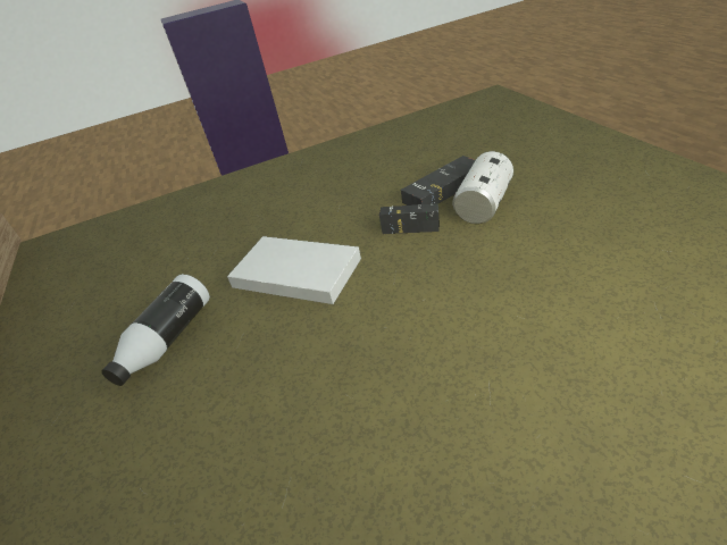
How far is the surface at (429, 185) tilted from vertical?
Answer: 89°
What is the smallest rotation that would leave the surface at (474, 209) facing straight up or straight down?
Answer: 90°
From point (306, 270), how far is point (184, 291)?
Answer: 167 millimetres
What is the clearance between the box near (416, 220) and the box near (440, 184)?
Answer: 32 millimetres
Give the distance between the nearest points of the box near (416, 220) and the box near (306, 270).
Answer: 67 millimetres
